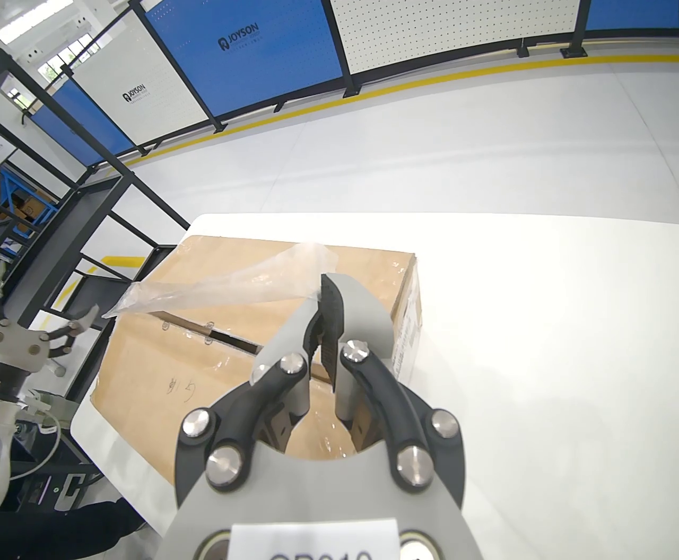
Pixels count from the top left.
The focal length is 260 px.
Tell which is farther away: the surface at (484, 206) or the surface at (493, 219). The surface at (484, 206)
For this image, determine the depth of the surface at (109, 156). Roughly is fine. About 649 millimetres
Need depth of the surface at (111, 102) from the camera. Roughly is fine. About 2400 millimetres
How far would I have to move to get from the surface at (111, 102) to the surface at (484, 206) in a straight line? Roughly is fine. About 3486 millimetres
For the log: distance between the surface at (341, 221) and the surface at (493, 219)? Roughly is fine. About 258 millimetres
